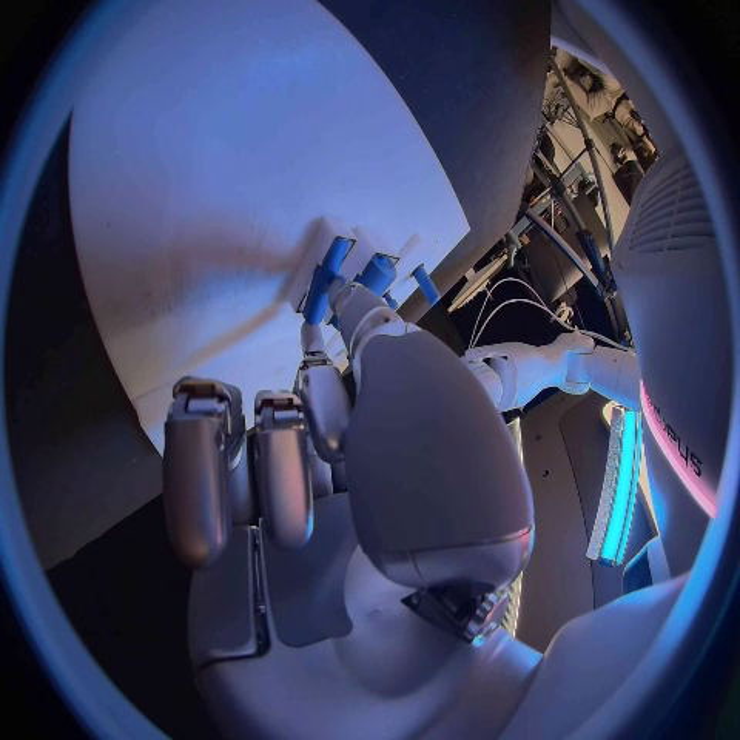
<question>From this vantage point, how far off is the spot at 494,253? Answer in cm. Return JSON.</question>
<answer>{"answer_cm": 123.5}</answer>
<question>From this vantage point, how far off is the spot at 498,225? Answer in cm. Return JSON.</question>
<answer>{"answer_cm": 39.4}</answer>
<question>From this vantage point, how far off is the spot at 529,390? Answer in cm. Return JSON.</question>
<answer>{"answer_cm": 35.6}</answer>
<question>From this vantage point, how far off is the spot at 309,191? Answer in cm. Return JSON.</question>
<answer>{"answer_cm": 8.5}</answer>
